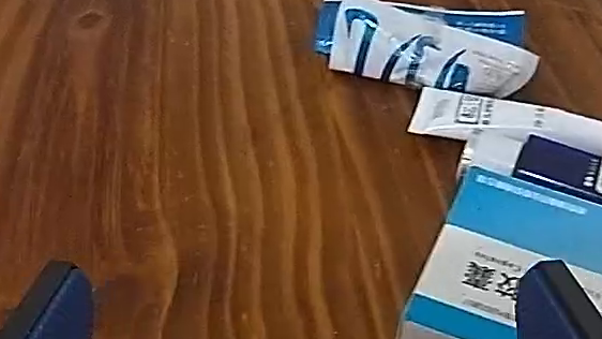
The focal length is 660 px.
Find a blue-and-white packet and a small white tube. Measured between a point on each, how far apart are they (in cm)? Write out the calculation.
Blue-and-white packet: pixel (391, 43), depth ≈ 27.2 cm
Small white tube: pixel (445, 111), depth ≈ 25.4 cm
Gap in the image plane ≈ 3.3 cm
Depth gap = 27.2 − 25.4 = 1.8 cm
Distance = √(gap in the image plane² + depth gap²) = √(3.3² + 1.8²) = 3.8 cm
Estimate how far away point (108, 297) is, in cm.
20.7
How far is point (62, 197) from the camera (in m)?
0.241
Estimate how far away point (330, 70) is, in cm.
29.4
